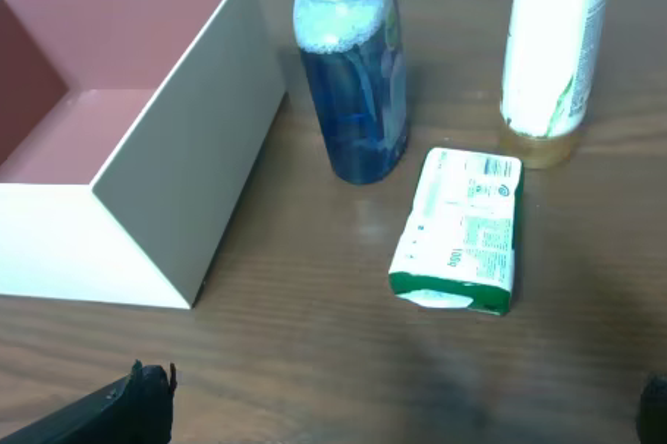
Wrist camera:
tool tip to the bottle near (345,16), distance please -> 7 in
